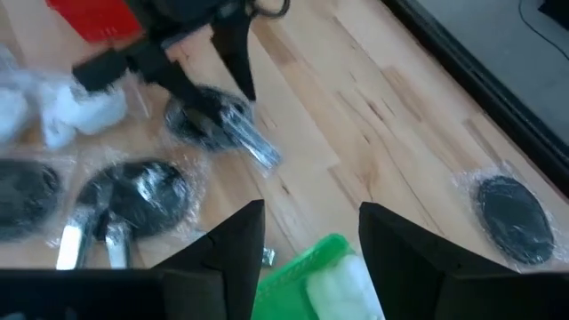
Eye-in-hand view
> distance from the spot at x=88, y=70 to the spot at x=420, y=132? In mm, please. Leave out the unit.
344
> For this image, determine the depth of the spot at x=71, y=60. In mm, please. Leave out the unit.
330
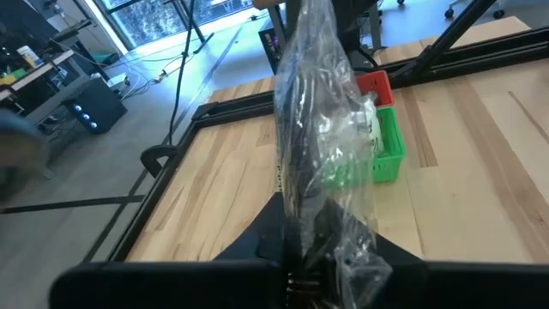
> distance from the spot at x=88, y=190 to the spot at x=244, y=148? In mm, please. Leave out the unit.
2473
> For this image, determine the depth of the spot at x=107, y=60. In mm, please. Leave out the unit.
4470
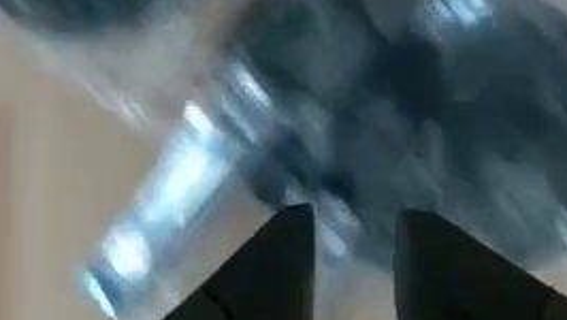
> distance from the spot at x=282, y=131 to the spot at x=467, y=13? In mm, please. Leave out the unit.
51
> For this image, determine the depth of the spot at x=26, y=231. In mm, please. Leave out the unit.
196
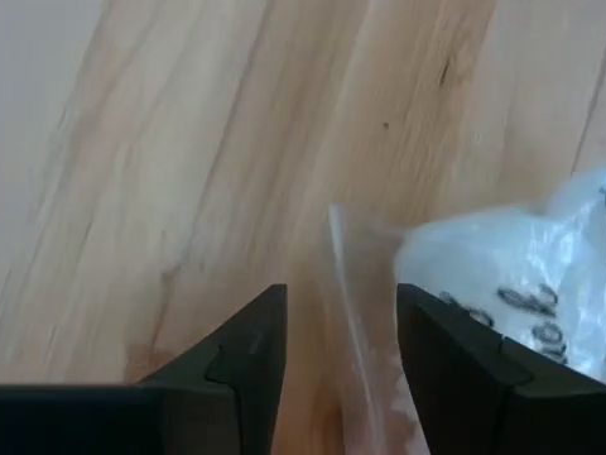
> distance from the spot at x=67, y=302 to the spot at x=289, y=273? In mm, please. Leave out the unit.
75
> For this image, determine the depth of the spot at x=109, y=96. In mm, please. Leave out the unit.
142
